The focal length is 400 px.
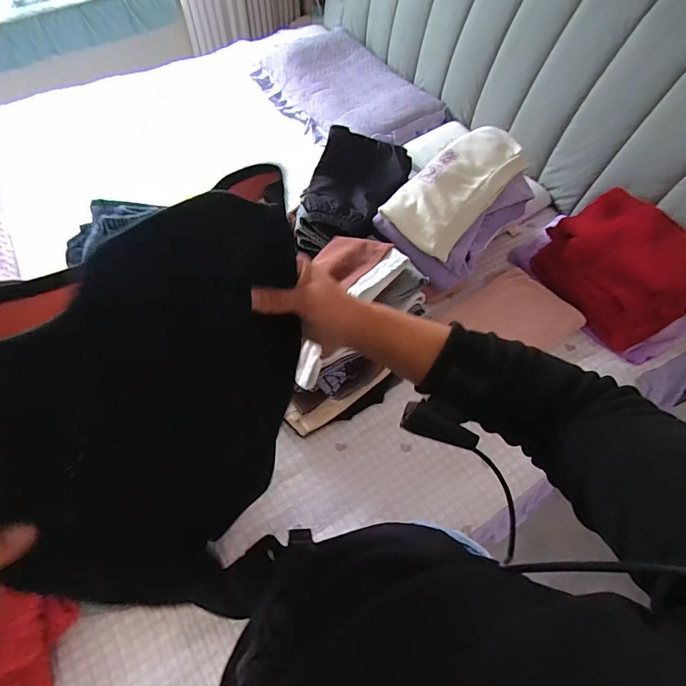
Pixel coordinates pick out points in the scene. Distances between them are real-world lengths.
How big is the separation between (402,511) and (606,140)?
1128mm

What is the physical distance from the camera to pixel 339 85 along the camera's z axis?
5.183ft

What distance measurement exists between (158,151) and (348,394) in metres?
1.188

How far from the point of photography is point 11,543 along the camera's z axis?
21.1 centimetres

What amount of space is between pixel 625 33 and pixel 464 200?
1.937ft

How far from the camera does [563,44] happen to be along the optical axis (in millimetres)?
1119

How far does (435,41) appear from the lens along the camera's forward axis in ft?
4.726

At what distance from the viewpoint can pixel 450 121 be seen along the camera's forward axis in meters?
1.505

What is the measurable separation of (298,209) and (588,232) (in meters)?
0.754

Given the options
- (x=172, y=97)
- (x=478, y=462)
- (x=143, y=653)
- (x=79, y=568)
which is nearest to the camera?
(x=79, y=568)

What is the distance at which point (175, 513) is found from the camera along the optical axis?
17.45 inches

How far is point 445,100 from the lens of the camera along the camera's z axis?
4.894ft

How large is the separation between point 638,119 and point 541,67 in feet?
1.063

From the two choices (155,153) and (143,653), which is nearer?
(143,653)

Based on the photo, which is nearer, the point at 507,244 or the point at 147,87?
the point at 507,244

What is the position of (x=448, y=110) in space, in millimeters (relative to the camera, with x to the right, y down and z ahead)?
(394, -868, 1500)

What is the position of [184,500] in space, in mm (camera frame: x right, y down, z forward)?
(-180, 179, 456)

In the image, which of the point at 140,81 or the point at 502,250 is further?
the point at 140,81

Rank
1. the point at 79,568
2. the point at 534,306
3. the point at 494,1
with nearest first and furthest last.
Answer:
the point at 79,568 < the point at 534,306 < the point at 494,1

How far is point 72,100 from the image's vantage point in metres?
1.525

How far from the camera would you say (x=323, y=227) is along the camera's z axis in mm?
1024

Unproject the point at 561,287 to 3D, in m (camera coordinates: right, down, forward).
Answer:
(0.606, -0.153, 1.115)

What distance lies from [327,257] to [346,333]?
2.024 feet
